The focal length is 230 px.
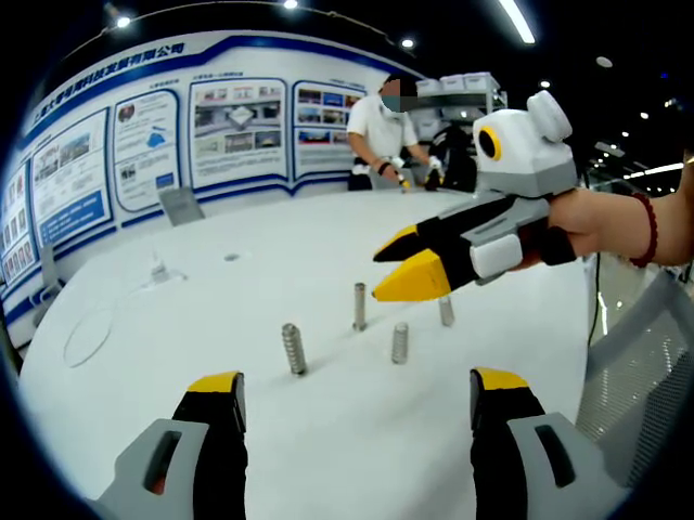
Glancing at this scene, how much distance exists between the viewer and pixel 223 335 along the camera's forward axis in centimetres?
23.9

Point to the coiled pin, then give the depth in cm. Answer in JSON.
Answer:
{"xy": [294, 349], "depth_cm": 18.3}

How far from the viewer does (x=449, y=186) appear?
7.354 ft

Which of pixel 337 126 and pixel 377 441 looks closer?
pixel 377 441

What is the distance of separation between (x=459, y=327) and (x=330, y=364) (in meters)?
0.158

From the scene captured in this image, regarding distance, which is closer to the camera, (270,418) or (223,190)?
(270,418)

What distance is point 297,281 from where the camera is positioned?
0.363 meters

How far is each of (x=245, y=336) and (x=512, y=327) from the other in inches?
13.16

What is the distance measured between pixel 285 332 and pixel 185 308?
0.752 ft

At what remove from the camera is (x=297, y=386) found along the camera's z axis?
18.5 cm

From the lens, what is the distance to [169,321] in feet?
0.816

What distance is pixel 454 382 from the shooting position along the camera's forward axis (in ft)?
0.594

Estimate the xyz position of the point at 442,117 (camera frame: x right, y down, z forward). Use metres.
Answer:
(1.381, -2.291, 2.815)

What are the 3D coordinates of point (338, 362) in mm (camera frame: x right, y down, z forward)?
(-14, 95, 213)

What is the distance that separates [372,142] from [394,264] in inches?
48.34

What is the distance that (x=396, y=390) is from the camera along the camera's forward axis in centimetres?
18.0

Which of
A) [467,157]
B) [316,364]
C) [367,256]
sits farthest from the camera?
[467,157]

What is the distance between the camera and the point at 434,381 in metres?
0.186
